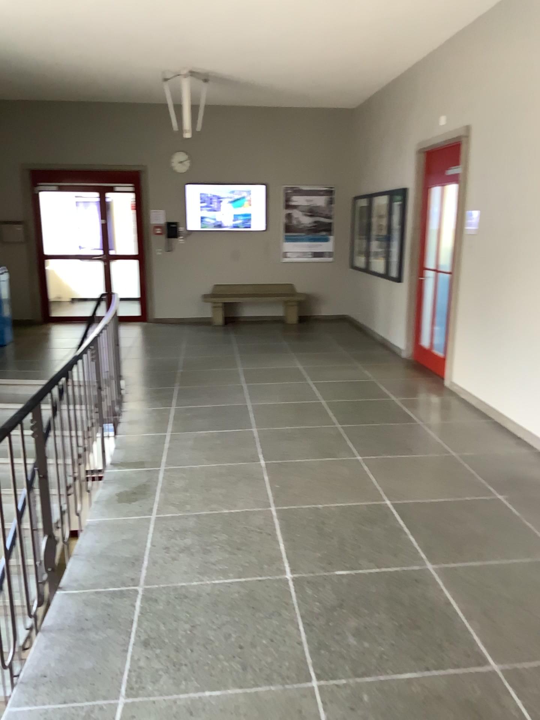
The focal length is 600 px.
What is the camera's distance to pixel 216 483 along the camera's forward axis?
378 centimetres

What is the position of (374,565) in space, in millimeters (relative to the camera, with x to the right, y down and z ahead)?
(508, 1030, 2879)

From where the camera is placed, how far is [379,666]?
7.33 feet

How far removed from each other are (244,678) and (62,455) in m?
1.42

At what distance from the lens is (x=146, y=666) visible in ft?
7.33

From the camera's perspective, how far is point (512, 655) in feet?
7.52

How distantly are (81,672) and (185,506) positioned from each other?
1324 mm

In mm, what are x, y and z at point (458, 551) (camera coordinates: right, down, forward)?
(952, 1001, 2994)

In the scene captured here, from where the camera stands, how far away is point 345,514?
3.37m

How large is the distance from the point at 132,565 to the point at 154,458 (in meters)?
1.35

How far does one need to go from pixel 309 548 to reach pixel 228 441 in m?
1.59

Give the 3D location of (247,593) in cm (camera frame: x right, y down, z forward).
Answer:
(-10, 108, 267)

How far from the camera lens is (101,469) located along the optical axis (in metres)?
3.96

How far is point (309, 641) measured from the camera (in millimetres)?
2371

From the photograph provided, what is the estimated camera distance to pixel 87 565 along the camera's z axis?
2889 mm

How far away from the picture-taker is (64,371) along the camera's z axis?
3.19 meters

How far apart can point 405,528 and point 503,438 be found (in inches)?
67.4
